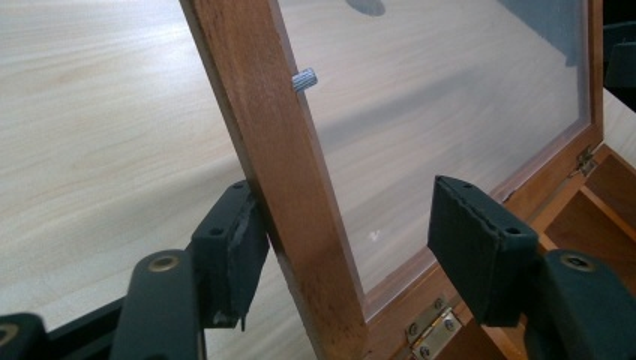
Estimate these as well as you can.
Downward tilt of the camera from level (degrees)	53 deg
